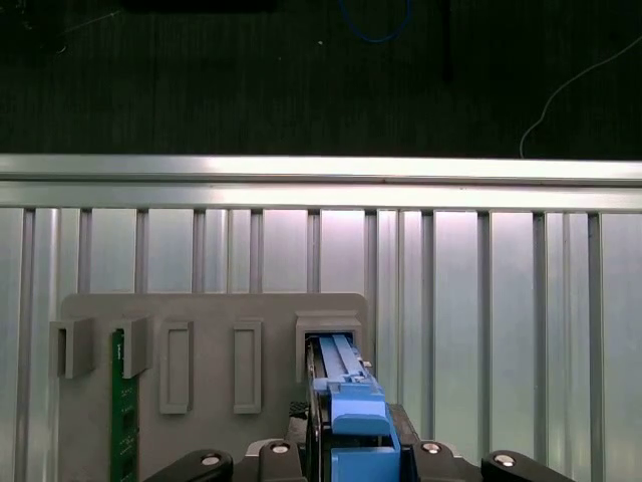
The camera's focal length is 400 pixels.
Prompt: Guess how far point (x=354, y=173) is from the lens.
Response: 273 millimetres

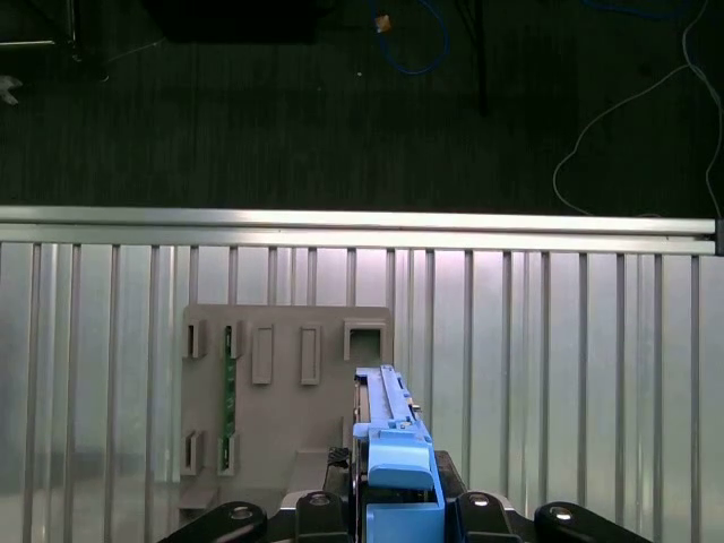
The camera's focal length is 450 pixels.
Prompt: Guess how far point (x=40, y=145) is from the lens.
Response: 1254 millimetres

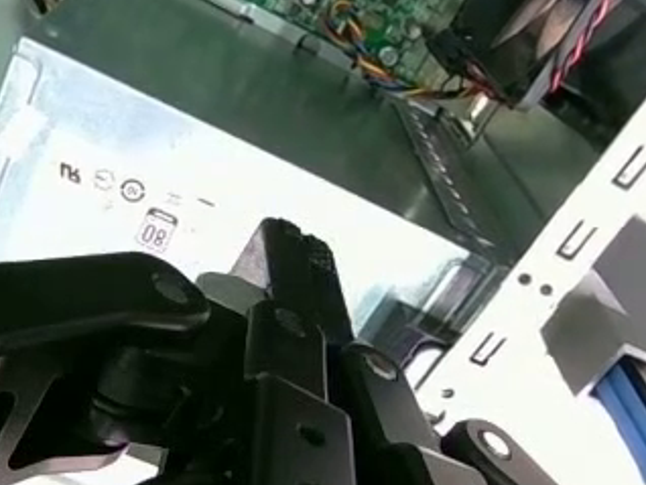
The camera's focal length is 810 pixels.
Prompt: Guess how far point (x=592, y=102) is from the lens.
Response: 212 millimetres

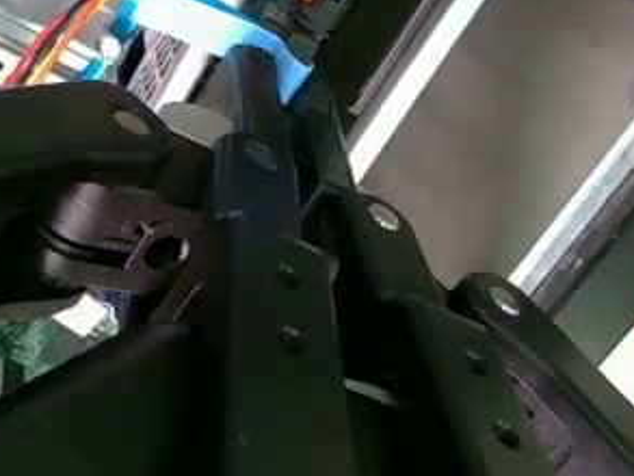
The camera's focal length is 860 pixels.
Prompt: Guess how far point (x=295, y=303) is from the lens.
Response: 92 millimetres

